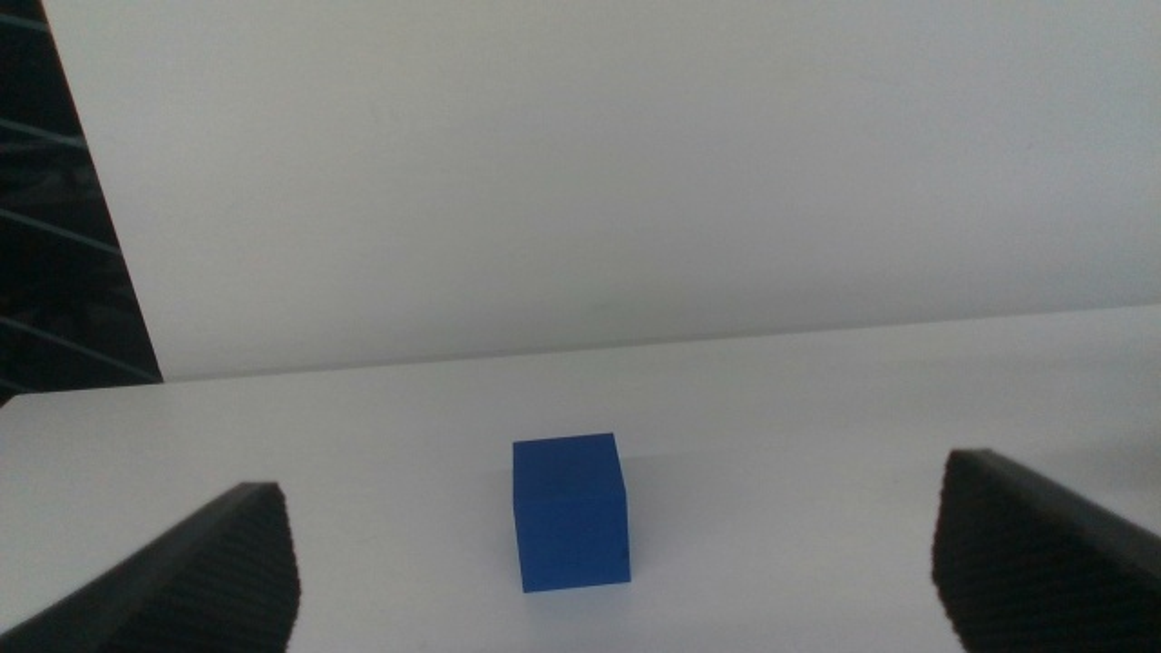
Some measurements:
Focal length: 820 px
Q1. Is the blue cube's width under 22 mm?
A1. No.

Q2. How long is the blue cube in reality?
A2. About 68 mm.

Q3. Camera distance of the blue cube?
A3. About 354 mm.

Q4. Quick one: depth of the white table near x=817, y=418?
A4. About 494 mm.

